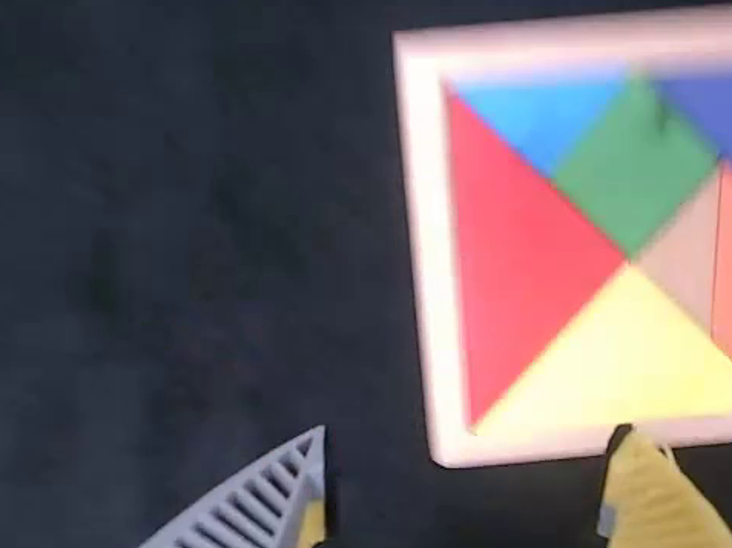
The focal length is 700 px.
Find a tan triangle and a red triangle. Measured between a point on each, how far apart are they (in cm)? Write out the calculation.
Tan triangle: at (677, 258), depth ≈ 20.9 cm
Red triangle: at (533, 258), depth ≈ 20.7 cm
Offset in the image plane ≈ 4.3 cm
Depth offset = 20.9 − 20.7 = 0.2 cm
Straight-line distance = √(offset in the image plane² + depth offset²) = √(4.3² + 0.2²) = 4.3 cm
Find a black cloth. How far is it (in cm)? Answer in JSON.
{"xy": [155, 277], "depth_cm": 20.9}
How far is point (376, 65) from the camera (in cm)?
19.3
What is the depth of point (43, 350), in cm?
21.4
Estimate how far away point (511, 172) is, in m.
0.200
